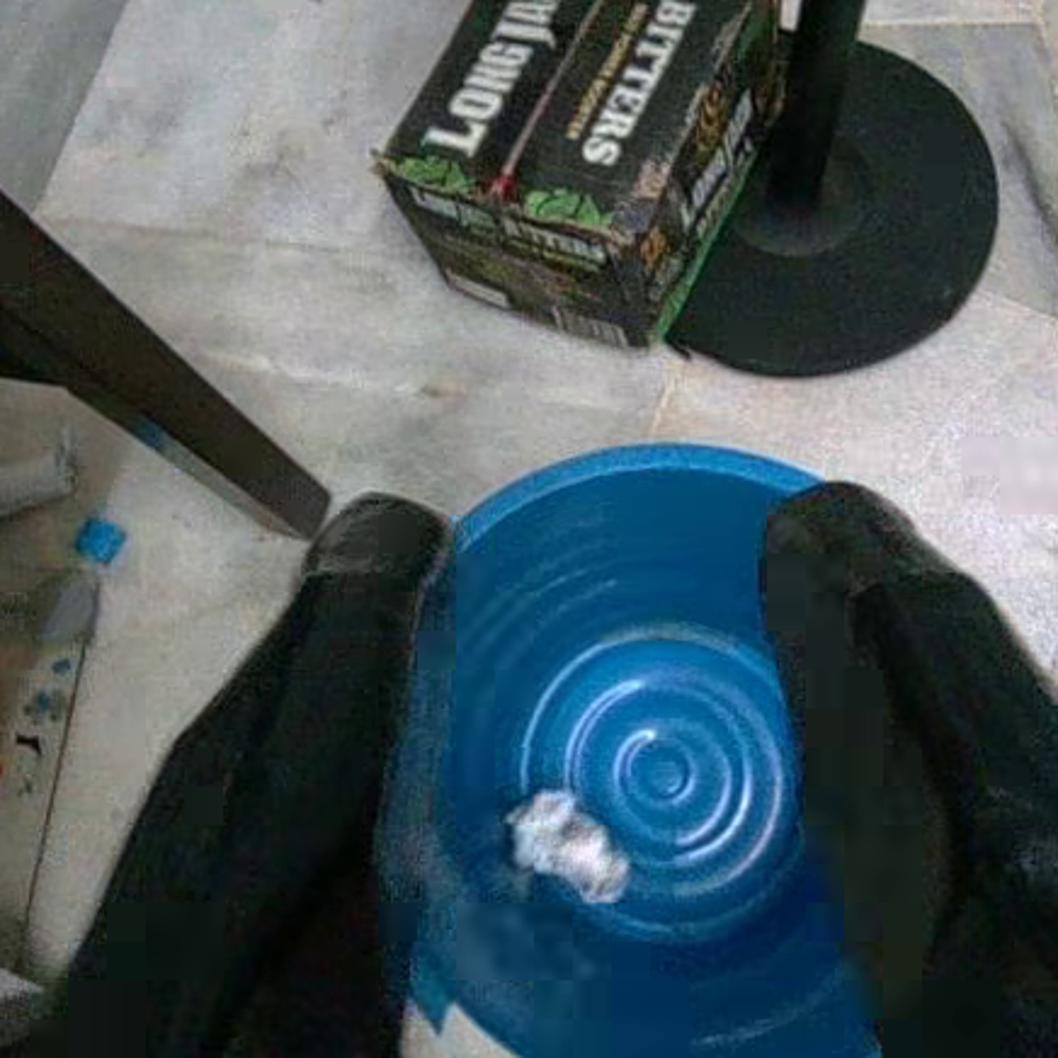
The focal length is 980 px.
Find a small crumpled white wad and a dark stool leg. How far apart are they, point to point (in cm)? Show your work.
Small crumpled white wad: pixel (566, 845), depth ≈ 57.5 cm
Dark stool leg: pixel (71, 355), depth ≈ 41.4 cm
Offset in the image plane ≈ 34.6 cm
Depth offset = 57.5 - 41.4 = 16.1 cm
Total distance = sqrt(offset in the image plane^2 + depth offset^2) = sqrt(34.6^2 + 16.1^2) = 38.2 cm
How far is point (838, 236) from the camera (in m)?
0.687
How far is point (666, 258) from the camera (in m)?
0.625
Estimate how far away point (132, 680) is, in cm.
68.6
